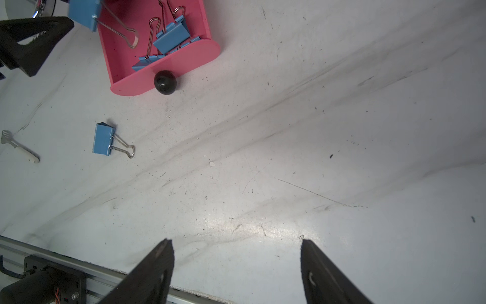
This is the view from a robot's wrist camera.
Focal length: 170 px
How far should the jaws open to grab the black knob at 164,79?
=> Probably around 29 millimeters.
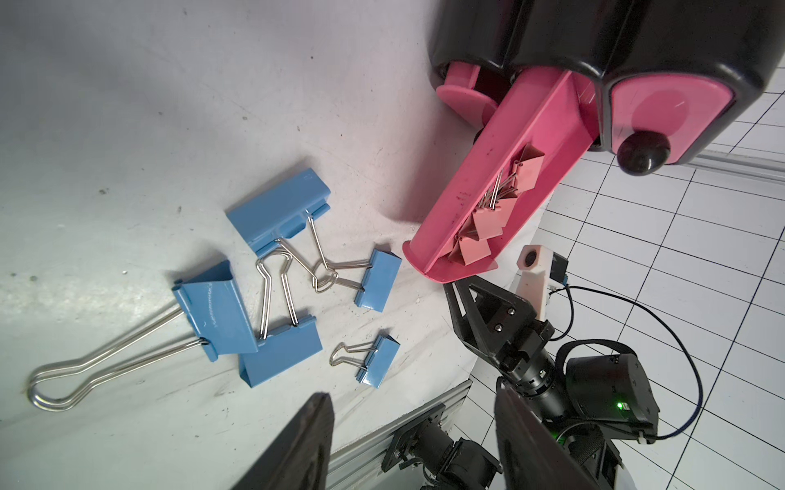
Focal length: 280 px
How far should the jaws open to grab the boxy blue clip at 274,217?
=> Probably around 29 millimeters.
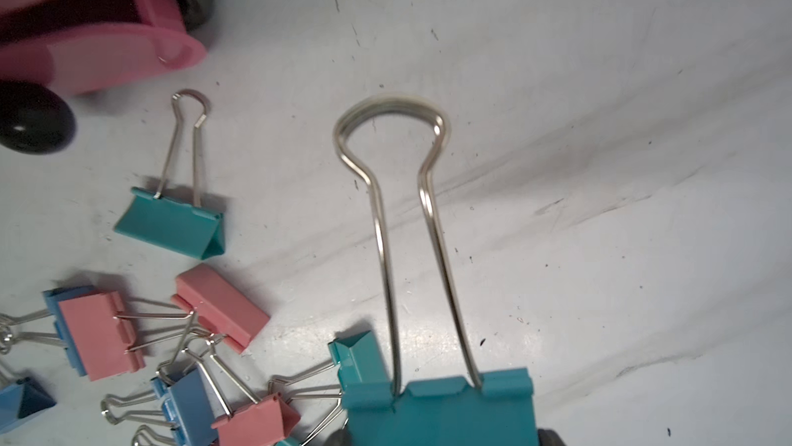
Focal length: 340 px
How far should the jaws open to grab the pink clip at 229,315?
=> Probably around 27 millimeters.
